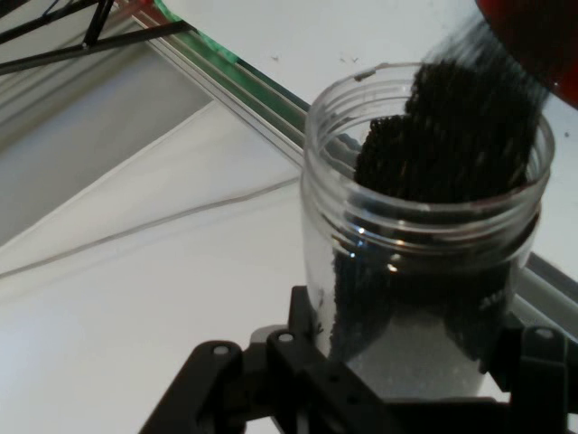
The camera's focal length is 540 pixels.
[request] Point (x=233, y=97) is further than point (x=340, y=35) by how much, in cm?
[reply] About 41.2 centimetres.
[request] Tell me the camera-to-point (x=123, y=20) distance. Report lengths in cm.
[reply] That's 110.2 centimetres.
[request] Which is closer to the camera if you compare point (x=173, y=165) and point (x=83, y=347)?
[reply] Point (x=83, y=347) is closer to the camera.
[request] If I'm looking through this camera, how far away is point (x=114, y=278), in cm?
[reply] I'd estimate 79.0 centimetres.
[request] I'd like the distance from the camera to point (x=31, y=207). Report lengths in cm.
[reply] Depth: 92.3 centimetres.
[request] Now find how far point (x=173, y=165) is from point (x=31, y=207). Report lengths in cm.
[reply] Roughly 25.2 centimetres in a straight line.
